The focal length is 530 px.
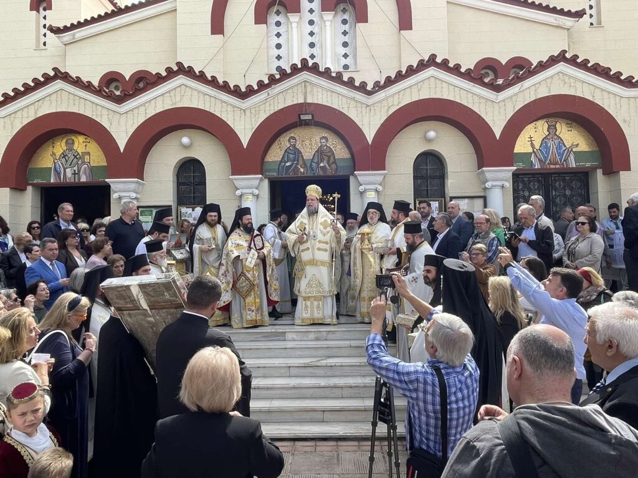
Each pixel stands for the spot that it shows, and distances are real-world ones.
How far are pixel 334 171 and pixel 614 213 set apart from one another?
18.0 feet

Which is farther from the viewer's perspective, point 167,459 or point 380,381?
point 380,381

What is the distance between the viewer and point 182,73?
37.6 ft

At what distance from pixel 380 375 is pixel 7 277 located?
6669 mm

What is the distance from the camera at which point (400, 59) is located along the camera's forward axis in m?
14.6

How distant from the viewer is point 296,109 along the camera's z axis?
11312mm

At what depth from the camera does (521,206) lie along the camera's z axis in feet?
26.0

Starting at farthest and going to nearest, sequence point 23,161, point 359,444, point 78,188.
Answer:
point 78,188
point 23,161
point 359,444

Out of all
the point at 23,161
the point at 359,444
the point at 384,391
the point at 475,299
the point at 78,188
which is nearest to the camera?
the point at 475,299

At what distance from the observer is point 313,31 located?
48.2ft

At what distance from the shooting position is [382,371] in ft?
9.82

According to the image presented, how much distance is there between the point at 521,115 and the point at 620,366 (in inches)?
378

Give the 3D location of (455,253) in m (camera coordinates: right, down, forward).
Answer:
(2.01, 0.22, 7.80)

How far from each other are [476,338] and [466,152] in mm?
8339

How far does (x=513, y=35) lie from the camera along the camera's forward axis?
15055mm

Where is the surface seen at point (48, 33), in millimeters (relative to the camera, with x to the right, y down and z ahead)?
(-8604, -6540, 16812)

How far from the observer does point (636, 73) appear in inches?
621

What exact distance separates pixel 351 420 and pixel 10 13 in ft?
57.7

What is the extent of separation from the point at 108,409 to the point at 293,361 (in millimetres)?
3567

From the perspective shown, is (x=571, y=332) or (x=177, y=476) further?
(x=571, y=332)

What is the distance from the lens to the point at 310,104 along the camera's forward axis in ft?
37.1

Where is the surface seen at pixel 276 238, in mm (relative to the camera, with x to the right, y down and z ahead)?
(-773, -6, 9555)

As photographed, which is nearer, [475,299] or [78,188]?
[475,299]
